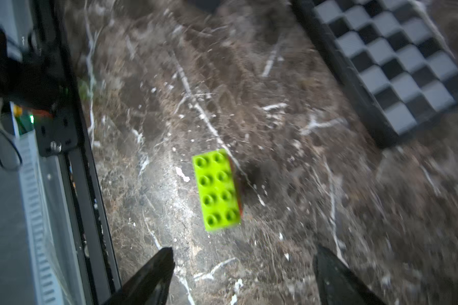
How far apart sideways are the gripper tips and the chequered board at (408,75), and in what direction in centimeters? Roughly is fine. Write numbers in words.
twenty-five centimetres to the right
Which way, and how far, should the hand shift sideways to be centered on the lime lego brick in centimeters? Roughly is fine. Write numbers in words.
two centimetres to the left
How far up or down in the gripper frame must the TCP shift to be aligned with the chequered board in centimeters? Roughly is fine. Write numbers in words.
eight centimetres up
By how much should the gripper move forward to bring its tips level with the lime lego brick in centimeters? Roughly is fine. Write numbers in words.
six centimetres
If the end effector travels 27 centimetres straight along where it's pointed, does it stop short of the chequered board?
nope
